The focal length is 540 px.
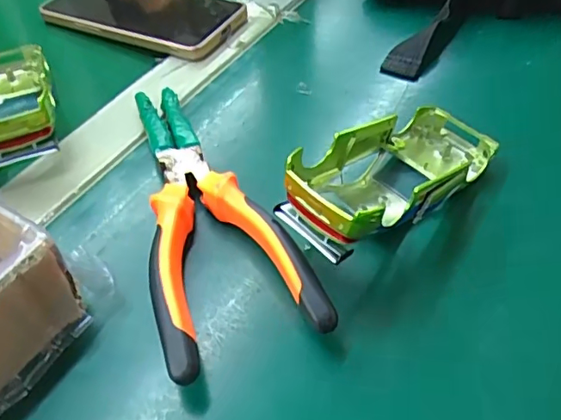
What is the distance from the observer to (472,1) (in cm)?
41.2

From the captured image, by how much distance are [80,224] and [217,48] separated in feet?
0.577

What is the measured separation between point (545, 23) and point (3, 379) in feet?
1.408

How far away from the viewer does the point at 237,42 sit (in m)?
0.396

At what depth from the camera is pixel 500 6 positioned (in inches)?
16.24

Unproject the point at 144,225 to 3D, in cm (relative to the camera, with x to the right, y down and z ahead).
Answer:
(-7.3, 0.9, 29.0)

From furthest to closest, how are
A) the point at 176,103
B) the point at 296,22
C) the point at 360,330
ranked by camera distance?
1. the point at 296,22
2. the point at 176,103
3. the point at 360,330

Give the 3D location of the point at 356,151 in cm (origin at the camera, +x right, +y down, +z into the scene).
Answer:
(4.2, -3.2, 29.2)

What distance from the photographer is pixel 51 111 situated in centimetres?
30.3

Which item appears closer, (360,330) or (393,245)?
(360,330)

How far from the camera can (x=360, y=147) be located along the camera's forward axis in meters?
0.292

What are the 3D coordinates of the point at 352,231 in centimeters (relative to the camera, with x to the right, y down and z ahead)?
(3.1, 0.9, 23.3)

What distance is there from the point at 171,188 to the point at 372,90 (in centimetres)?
17.4

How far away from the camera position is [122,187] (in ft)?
1.000

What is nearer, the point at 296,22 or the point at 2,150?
the point at 2,150

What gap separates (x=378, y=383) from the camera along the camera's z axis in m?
0.234

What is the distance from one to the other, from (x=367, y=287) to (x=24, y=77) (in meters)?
0.290

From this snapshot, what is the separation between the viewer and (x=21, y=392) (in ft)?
0.719

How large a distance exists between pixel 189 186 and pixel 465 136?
0.541 feet

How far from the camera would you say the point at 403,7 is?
1.412 feet

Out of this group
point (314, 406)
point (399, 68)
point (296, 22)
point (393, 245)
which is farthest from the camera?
point (296, 22)

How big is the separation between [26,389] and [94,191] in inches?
4.64

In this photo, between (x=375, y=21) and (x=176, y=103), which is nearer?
(x=176, y=103)
